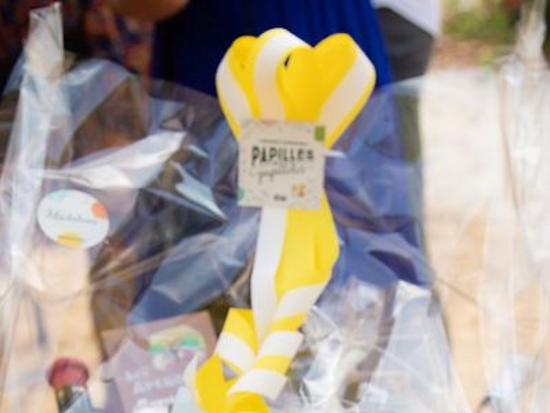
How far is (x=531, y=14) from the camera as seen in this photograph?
4.20ft

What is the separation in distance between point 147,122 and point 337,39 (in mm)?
257

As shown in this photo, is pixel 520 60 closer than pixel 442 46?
Yes

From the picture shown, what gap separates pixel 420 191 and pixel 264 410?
36 centimetres

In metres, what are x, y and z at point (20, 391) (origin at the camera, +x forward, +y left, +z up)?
(1.12, 0.25, -0.18)

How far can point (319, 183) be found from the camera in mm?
1126

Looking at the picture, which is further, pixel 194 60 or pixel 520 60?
pixel 194 60

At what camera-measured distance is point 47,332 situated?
115 cm

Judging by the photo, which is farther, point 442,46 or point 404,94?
point 442,46

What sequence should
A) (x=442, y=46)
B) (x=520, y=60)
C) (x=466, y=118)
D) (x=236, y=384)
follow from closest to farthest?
(x=236, y=384)
(x=520, y=60)
(x=466, y=118)
(x=442, y=46)

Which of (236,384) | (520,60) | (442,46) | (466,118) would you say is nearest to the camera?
(236,384)

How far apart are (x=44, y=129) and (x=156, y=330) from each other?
0.75 feet

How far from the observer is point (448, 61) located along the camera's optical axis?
5332mm

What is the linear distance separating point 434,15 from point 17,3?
85 cm

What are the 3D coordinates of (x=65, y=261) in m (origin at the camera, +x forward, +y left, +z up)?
(1.16, 0.21, -0.06)

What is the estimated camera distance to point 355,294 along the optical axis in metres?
1.17

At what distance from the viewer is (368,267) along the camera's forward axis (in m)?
1.20

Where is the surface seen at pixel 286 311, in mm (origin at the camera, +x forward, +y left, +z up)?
(1089, -11, -100)

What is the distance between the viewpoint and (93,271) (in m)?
1.17

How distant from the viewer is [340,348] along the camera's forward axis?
1.13 m

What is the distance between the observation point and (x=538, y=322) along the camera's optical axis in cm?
117

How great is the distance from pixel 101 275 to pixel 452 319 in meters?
0.41

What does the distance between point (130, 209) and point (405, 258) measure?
0.29m
